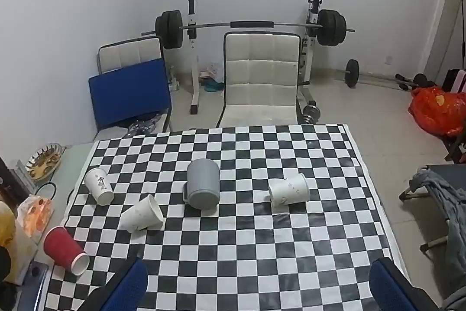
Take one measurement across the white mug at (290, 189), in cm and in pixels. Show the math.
Real size ≈ 9.5 cm
Edge pixels: (269, 193), (307, 186)
Size in the image = √((307 - 269)² + (193 - 186)²) = 39 px
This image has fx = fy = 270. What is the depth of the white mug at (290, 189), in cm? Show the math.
Distance = focal length · real size / size in the image = 270 · 9.5 / 39 = 65.8 cm
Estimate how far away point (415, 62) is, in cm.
253.0
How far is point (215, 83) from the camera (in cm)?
236.6
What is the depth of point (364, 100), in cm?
241.5
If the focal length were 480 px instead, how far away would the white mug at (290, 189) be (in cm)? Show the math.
Distance = focal length · real size / size in the image = 480 · 9.5 / 39 = 116.9 cm
